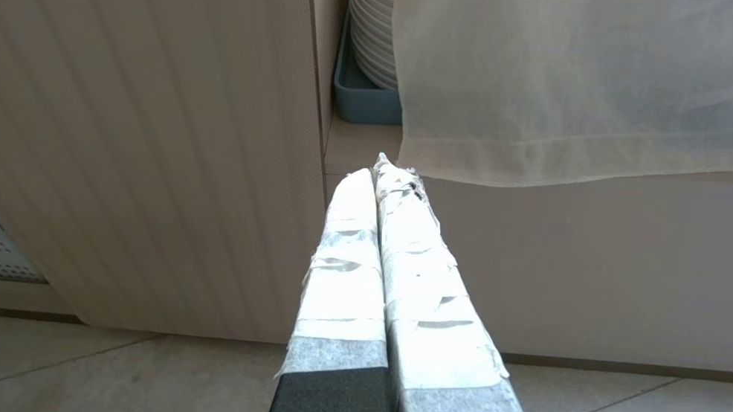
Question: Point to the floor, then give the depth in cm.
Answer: (44, 375), 70.8 cm

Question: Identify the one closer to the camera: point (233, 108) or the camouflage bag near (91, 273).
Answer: I can't tell, because I don't see any camouflage bag.

